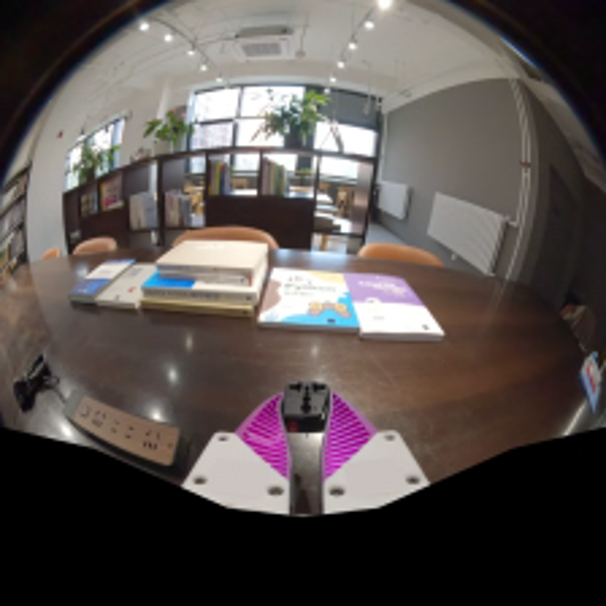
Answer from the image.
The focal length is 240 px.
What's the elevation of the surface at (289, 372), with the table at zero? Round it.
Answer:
About 0 centimeters.
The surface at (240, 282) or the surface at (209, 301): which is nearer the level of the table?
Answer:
The surface at (209, 301).
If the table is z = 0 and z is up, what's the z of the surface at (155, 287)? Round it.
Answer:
About 5 centimeters.
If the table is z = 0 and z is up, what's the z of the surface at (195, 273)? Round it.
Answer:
About 6 centimeters.
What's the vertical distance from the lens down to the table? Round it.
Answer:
About 27 centimeters.
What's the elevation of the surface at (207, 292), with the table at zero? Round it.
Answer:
About 4 centimeters.
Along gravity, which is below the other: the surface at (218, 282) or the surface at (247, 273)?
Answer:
The surface at (218, 282).
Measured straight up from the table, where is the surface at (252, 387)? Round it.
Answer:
About 0 centimeters.
